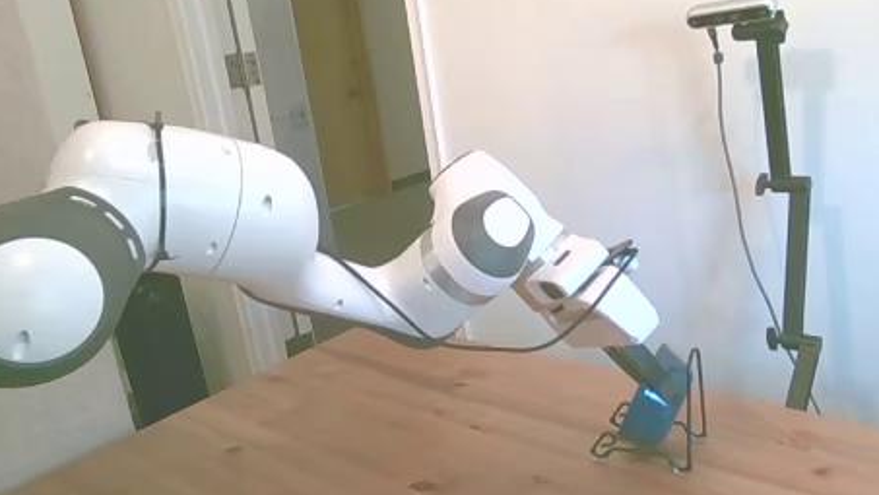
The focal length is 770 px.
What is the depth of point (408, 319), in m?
0.75
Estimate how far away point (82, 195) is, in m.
0.46
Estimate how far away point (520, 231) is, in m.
0.73
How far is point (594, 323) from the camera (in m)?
0.78
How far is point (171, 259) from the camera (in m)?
0.53
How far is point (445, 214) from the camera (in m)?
0.72
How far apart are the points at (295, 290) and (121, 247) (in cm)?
19.1
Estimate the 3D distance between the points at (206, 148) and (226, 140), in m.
0.02
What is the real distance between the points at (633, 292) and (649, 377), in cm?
12.2
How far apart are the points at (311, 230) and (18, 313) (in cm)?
22.4
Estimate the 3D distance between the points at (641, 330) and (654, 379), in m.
0.10
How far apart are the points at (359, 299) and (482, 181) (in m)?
0.17
